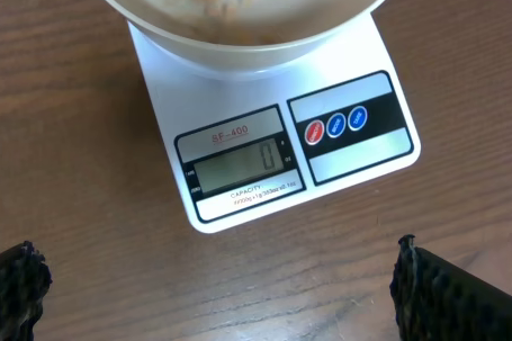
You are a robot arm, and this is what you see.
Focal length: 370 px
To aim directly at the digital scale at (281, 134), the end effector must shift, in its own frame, down.
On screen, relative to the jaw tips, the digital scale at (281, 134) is higher.
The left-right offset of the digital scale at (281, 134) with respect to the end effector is 3.8 centimeters right.
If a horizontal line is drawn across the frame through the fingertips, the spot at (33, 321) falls below it.
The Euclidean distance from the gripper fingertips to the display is 13.0 centimeters.
